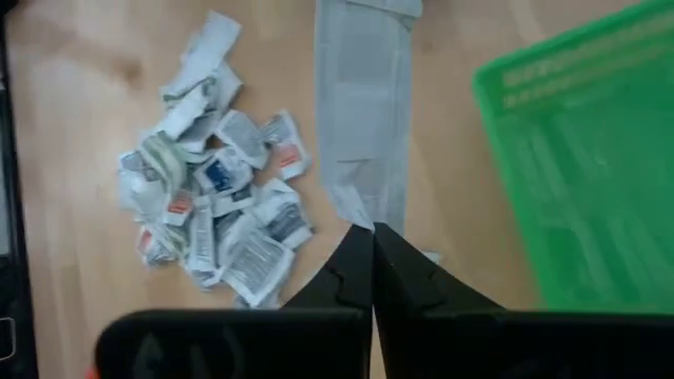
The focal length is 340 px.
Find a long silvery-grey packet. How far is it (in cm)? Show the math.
Position in the image: (362, 116)
Edges: (314, 113), (410, 117)
Size in pixels = sqrt((410 - 314)**2 + (117 - 113)**2) = 96 px
Physical size ~ 3.1 cm
Depth = focal length * physical size / size in pixels = 340 * 3.1 / 96 = 11.0 cm
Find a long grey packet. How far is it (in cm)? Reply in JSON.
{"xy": [361, 214], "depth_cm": 10.8}
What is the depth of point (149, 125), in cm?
33.8
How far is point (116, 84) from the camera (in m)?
0.364
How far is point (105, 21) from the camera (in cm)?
38.1
